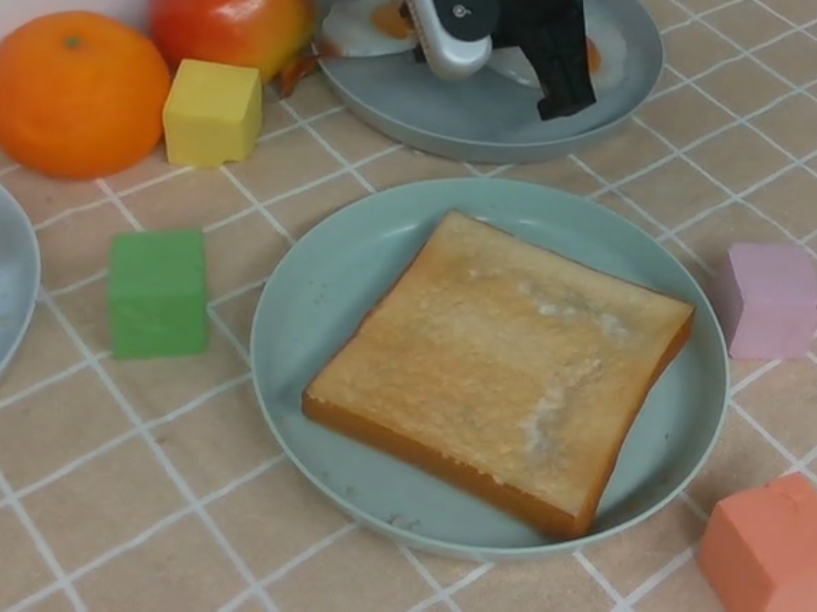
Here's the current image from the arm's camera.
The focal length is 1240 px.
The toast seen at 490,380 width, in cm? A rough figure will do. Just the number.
11

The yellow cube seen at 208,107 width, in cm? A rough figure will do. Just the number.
4

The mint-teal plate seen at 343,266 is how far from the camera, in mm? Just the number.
528

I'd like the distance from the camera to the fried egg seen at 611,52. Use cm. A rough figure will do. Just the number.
67

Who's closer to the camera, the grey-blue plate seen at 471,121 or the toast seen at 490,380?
toast

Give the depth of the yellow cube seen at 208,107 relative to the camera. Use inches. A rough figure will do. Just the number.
22

